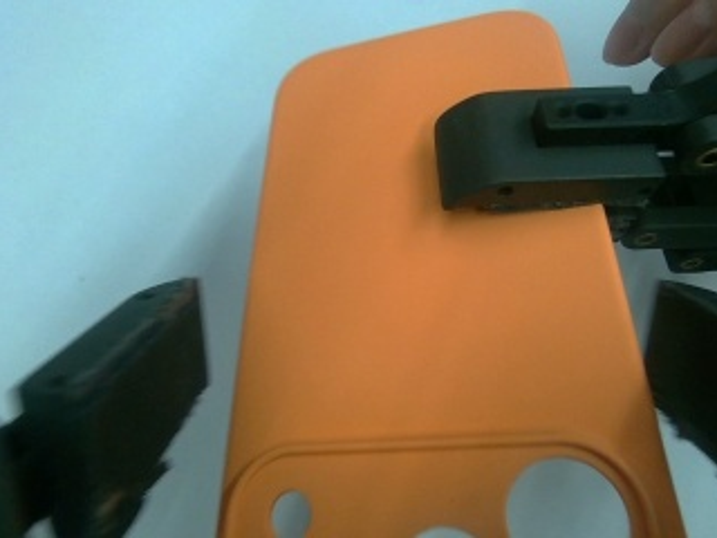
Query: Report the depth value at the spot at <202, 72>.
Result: ~22.8 cm
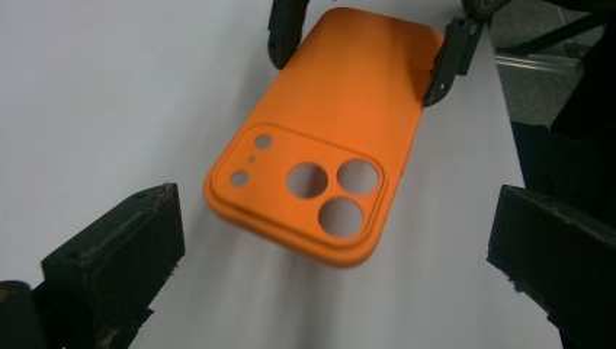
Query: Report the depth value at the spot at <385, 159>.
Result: ~13.5 cm
